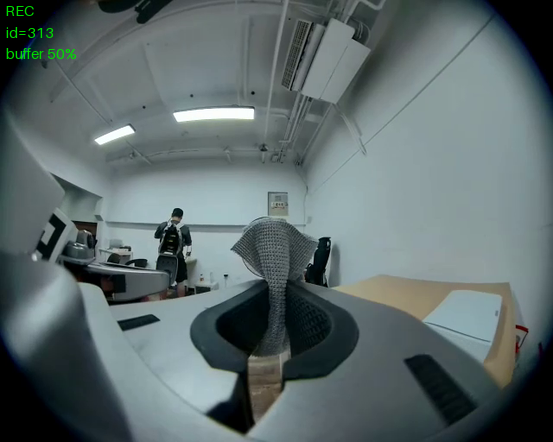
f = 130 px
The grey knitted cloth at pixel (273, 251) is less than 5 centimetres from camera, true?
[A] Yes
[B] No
[B]

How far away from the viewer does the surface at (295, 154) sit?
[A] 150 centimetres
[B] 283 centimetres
[B]

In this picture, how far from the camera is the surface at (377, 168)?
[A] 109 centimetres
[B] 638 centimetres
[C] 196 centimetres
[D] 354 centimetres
[A]

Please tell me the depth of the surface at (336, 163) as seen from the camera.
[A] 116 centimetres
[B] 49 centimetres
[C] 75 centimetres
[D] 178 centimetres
[D]

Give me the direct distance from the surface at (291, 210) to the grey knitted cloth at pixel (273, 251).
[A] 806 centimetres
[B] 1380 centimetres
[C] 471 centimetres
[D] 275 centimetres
[D]

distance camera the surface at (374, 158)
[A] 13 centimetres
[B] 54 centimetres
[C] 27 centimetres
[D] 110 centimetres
[D]

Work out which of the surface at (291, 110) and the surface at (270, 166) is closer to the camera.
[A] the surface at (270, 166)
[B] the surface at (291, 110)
[B]

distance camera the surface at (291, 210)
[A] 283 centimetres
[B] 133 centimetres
[A]

